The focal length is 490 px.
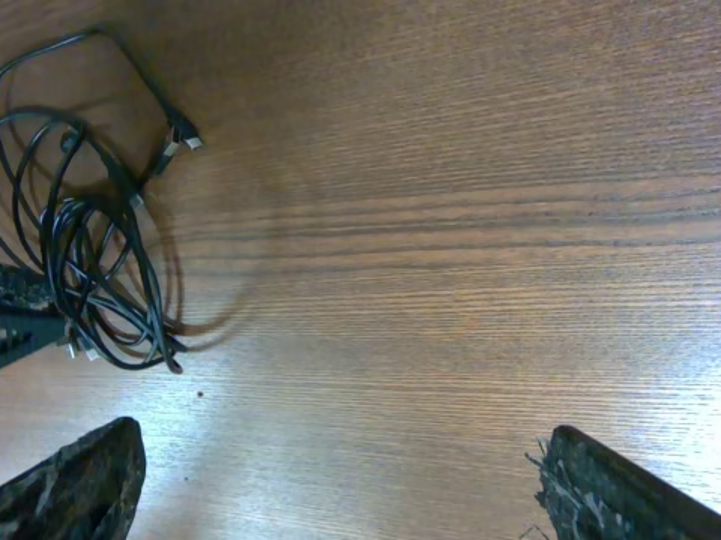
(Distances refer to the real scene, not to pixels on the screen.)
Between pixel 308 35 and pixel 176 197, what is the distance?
12.2 cm

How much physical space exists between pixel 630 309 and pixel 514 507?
0.125 m

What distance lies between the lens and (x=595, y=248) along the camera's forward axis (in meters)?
0.221

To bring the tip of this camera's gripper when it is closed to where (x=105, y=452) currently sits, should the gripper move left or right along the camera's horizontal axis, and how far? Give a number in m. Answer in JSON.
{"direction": "left", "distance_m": 0.039}

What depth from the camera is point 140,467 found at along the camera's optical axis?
0.093m

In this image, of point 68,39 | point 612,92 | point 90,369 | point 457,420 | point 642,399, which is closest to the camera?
point 612,92

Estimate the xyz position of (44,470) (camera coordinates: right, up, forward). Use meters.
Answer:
(-0.045, -0.029, 0.068)

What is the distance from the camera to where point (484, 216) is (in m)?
0.234

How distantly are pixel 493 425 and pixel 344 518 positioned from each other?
0.118 meters

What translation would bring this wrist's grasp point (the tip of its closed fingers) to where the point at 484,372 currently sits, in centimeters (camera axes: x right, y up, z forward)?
(6.6, -1.8, 15.7)

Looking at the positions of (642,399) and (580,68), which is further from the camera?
(642,399)

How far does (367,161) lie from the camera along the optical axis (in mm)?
246

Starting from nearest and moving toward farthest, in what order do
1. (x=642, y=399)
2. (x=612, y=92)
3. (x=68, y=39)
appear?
1. (x=612, y=92)
2. (x=642, y=399)
3. (x=68, y=39)

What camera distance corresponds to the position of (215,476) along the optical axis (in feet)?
1.090

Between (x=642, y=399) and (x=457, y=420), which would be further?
(x=457, y=420)

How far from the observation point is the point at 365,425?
0.283 meters

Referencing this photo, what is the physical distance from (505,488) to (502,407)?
4.8 centimetres

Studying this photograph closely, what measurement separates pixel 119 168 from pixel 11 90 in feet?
0.332

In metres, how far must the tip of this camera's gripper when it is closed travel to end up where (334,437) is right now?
0.208

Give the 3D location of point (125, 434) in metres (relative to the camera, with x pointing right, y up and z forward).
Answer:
(-0.042, -0.029, 0.086)

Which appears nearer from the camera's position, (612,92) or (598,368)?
(612,92)

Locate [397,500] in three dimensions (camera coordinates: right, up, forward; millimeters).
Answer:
(22, -136, 287)

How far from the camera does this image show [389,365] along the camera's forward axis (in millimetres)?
268

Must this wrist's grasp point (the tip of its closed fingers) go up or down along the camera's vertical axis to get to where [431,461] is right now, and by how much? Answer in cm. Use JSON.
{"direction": "down", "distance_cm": 7.3}

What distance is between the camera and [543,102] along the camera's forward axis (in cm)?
21.4

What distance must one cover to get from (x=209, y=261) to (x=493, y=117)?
0.586ft

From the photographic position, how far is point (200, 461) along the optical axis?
33.4 centimetres
